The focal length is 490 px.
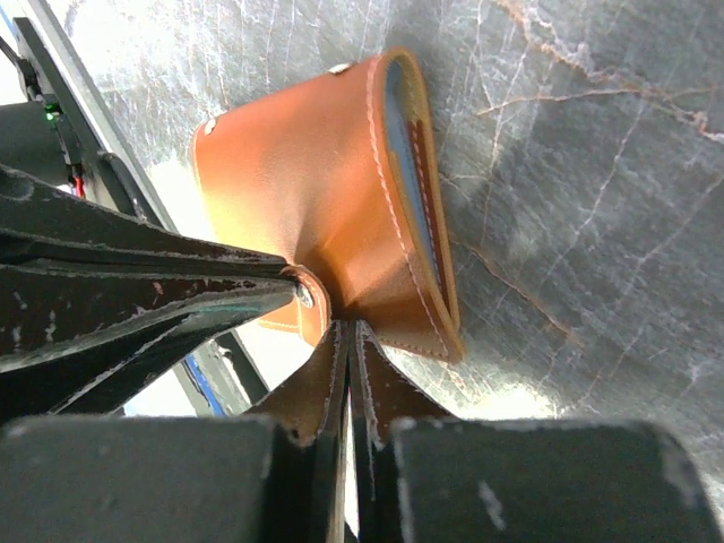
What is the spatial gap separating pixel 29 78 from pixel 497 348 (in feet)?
1.371

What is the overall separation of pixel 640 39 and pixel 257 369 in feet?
0.782

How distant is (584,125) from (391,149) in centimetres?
4.0

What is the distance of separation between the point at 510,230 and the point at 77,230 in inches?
3.54

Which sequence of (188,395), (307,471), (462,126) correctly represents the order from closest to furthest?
(307,471), (462,126), (188,395)

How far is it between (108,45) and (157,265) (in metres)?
0.218

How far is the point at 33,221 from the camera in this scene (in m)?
0.087

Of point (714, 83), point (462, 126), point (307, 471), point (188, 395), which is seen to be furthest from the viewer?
point (188, 395)

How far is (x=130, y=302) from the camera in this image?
97 millimetres

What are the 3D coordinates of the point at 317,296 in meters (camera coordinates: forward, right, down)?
(0.144, -0.013, 0.008)

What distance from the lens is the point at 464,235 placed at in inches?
4.72

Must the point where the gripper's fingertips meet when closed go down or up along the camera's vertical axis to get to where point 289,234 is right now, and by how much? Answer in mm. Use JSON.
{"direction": "up", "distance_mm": 29}

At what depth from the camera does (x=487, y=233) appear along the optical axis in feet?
0.375

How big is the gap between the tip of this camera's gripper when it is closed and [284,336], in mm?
76

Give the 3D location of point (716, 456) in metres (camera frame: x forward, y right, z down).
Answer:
(0.092, 0.066, 0.035)

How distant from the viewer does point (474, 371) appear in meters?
0.133

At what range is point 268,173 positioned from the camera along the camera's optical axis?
5.77 inches

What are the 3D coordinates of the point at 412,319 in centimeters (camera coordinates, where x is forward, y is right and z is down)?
(12.6, 1.3, 1.2)

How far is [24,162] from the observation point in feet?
1.078

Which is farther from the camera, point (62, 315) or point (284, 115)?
point (284, 115)

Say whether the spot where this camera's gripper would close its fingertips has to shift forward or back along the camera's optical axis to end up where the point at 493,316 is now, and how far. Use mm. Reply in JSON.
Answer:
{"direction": "back", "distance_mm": 28}

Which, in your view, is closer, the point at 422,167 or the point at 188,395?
the point at 422,167

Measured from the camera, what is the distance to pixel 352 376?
0.099 m

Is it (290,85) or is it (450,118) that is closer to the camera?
(450,118)

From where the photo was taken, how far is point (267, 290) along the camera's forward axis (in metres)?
0.134

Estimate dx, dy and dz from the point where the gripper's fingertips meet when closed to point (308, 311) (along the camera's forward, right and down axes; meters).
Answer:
(0.001, -0.013, -0.005)

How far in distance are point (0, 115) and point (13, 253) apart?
0.323 meters
